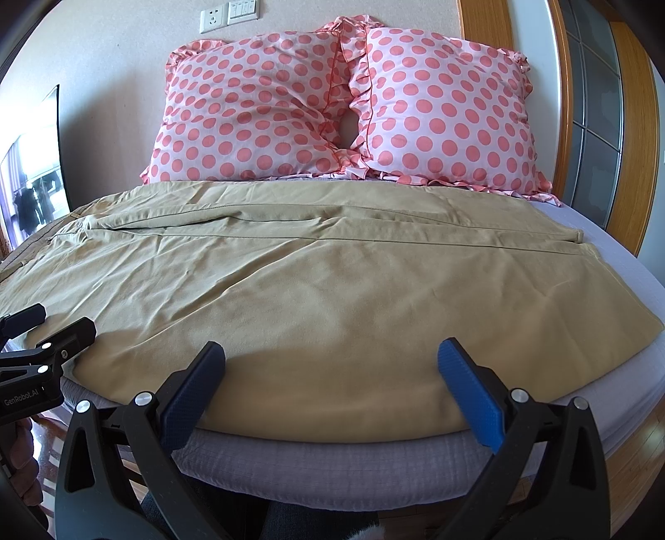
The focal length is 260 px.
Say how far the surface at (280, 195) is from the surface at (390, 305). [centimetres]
21.3 cm.
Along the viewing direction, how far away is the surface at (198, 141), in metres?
0.397 m.
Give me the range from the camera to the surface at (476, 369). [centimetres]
7.7 cm.
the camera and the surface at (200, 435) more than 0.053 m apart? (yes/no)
Yes.
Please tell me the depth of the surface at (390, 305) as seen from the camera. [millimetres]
142 mm.
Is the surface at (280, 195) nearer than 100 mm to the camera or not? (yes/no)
No.
